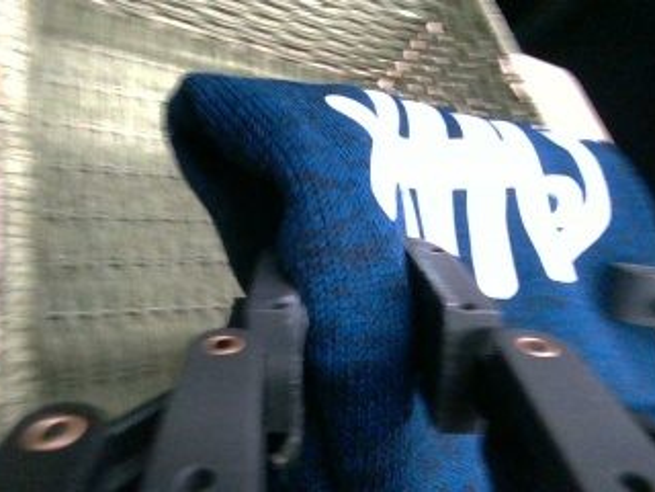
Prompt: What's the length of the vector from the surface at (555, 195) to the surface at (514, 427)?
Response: 0.139 m

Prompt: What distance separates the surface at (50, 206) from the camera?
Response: 0.206 m

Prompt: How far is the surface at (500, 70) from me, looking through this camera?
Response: 0.284 m

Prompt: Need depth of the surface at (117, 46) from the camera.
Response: 0.261 m

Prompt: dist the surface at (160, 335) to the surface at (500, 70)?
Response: 0.255 m

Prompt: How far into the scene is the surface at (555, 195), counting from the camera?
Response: 0.176 m

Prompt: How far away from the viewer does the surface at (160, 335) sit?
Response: 0.209 m

